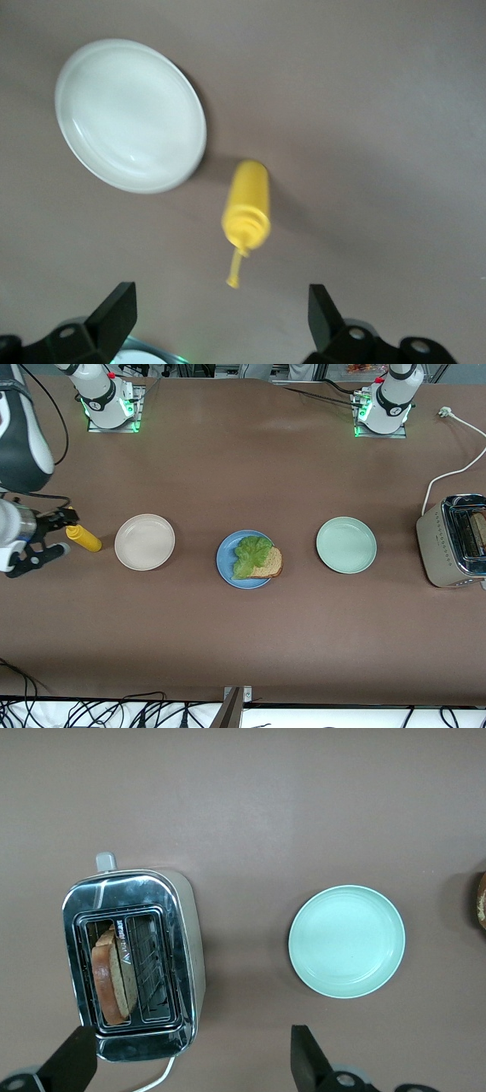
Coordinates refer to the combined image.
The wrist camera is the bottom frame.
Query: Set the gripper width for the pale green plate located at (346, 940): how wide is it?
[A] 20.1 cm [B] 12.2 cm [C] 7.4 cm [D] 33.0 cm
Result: [A] 20.1 cm
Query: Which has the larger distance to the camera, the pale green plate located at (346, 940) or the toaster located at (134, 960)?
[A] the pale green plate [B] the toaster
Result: [A] the pale green plate
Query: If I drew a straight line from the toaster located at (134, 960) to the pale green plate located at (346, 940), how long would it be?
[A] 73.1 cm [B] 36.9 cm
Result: [B] 36.9 cm
